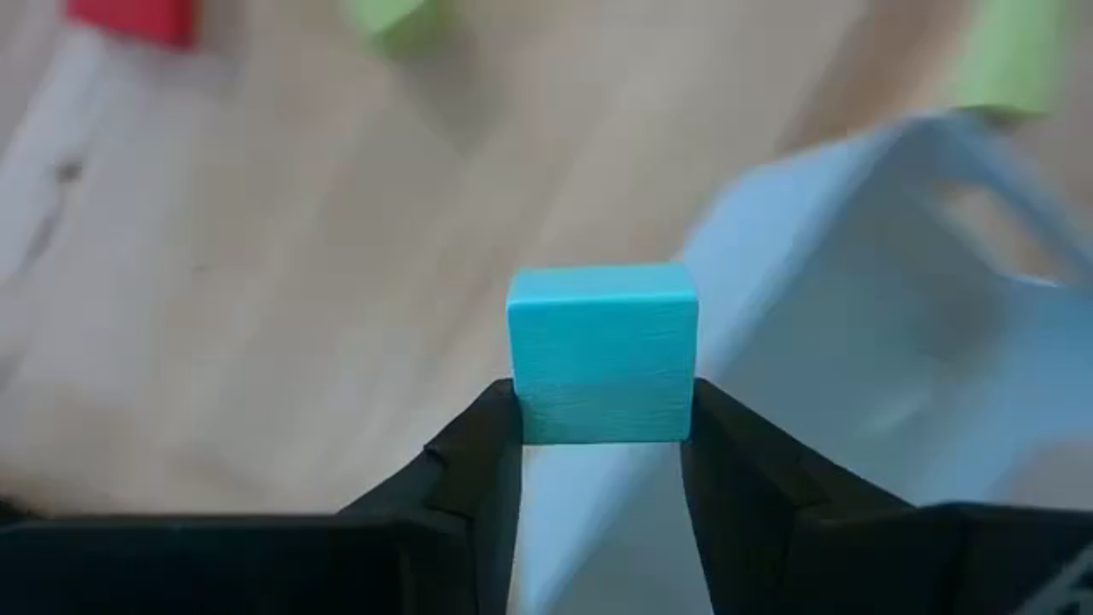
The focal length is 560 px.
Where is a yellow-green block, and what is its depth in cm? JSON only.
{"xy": [415, 28], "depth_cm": 18.3}
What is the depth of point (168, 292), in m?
0.186
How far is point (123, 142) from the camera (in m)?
0.176
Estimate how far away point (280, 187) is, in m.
0.186
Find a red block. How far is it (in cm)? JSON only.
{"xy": [146, 26], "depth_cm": 16.0}
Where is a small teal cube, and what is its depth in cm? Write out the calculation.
Pixel: (602, 318)
Endpoints: (512, 356), (694, 352)
Span in pixels = √((694 - 512)² + (356 - 352)²) = 182 px
True span ≈ 2.9 cm
Distance = focal length · true span / span in pixels = 560 · 2.9 / 182 = 8.9 cm
